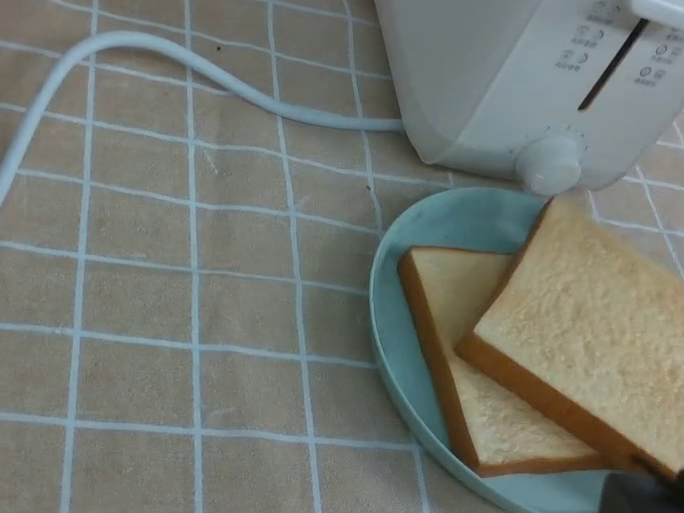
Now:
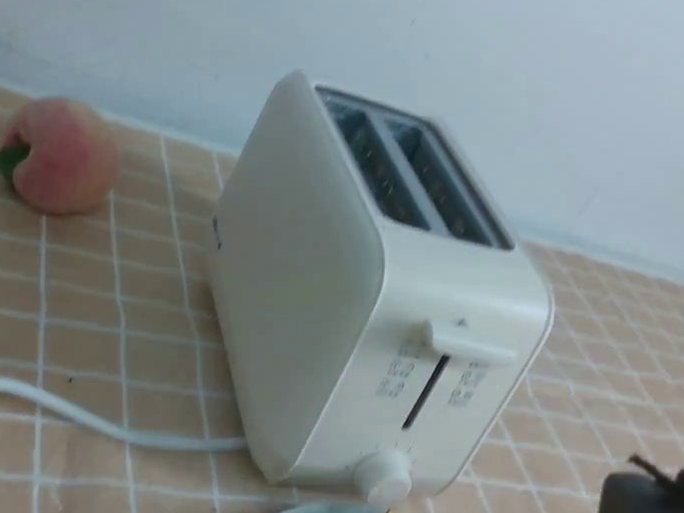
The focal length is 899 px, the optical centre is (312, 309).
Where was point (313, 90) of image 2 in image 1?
out of view
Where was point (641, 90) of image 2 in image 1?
out of view
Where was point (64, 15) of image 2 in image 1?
out of view
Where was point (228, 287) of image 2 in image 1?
out of view
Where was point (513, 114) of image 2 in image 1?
out of view
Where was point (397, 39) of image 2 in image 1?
out of view
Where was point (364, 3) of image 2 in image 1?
out of view
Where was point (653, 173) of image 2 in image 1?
out of view
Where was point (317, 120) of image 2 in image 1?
out of view
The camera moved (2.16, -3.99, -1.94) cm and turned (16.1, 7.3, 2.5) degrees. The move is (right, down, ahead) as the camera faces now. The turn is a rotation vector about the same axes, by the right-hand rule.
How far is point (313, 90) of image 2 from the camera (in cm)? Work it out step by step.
Match in image 1: out of view, so can't triangulate
Depth ~ 54.7 cm
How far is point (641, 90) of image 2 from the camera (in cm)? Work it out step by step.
Match in image 1: out of view, so can't triangulate
Depth ~ 85.9 cm
